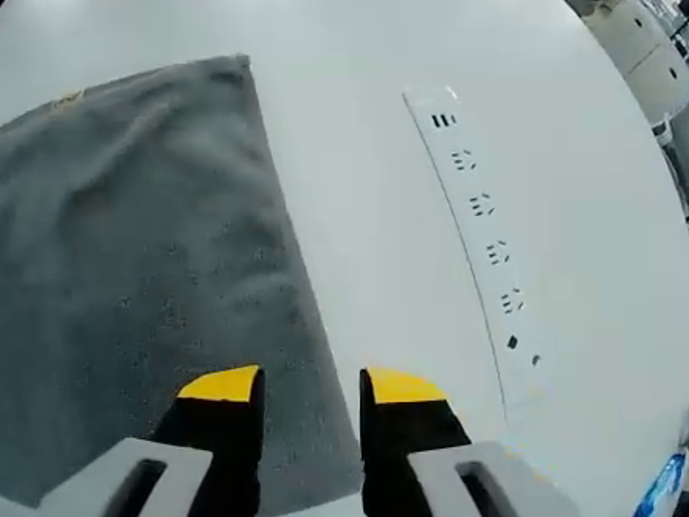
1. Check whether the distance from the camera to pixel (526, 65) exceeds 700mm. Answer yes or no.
no
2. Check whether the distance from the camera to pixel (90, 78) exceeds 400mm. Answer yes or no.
no
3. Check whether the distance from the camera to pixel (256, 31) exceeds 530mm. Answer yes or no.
no
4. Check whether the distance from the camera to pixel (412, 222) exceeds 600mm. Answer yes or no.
no
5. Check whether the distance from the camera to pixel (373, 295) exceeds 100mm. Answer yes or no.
yes
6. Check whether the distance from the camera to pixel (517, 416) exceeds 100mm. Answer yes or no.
yes
